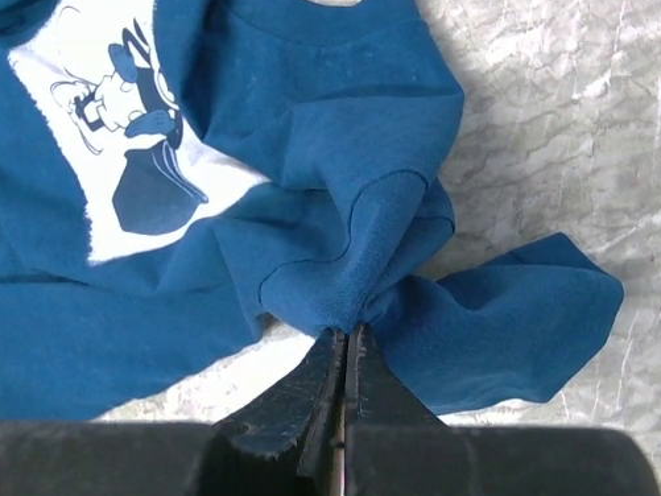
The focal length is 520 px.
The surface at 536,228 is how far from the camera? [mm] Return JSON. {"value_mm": 245}
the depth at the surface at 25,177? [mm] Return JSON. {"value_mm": 365}
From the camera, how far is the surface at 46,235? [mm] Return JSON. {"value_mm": 350}
